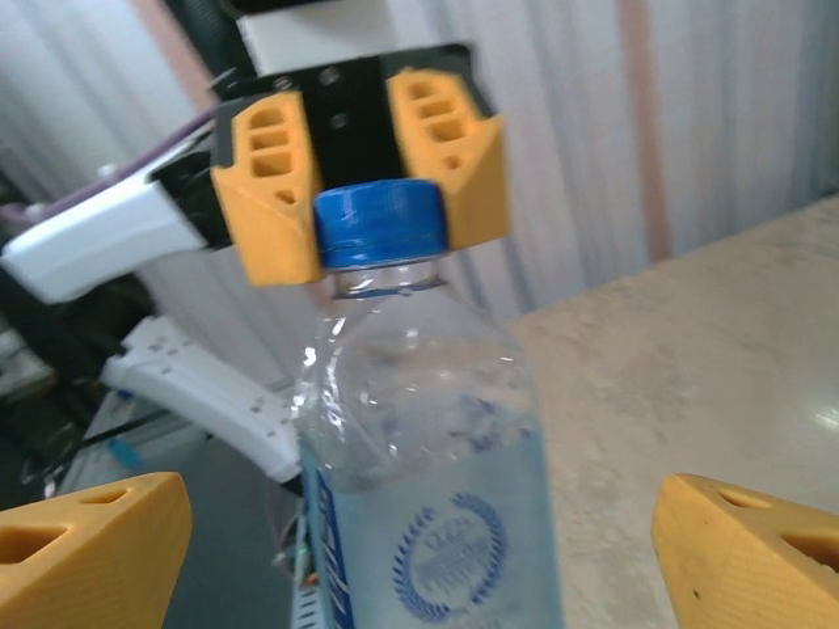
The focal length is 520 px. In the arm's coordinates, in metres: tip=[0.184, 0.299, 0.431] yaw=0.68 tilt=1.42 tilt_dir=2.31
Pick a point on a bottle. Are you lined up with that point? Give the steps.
Bottle: pixel (428, 498)
Spot straight below the gripper: (465, 575)
Offset right in the image ≈ -0.003 m
Offset up in the image ≈ 0.009 m
Image right, in the arm's axes = (cos(yaw), sin(yaw)) = (cos(0.68), sin(0.68)) = (0.778, 0.629)
Image up, in the arm's axes = (-sin(yaw), cos(yaw)) = (-0.629, 0.778)
Move = offset right × image right + offset up × image up = -0.003 × (0.778, 0.629) + 0.009 × (-0.629, 0.778) = (-0.008, 0.005) m
Goal = tip + move = (0.184, 0.299) + (-0.008, 0.005) = (0.176, 0.304) m
Length of the move = √((-0.008)² + 0.005²) = 0.009 m
Lined up (within 0.02 m)? 0.009 < 0.02, so yes
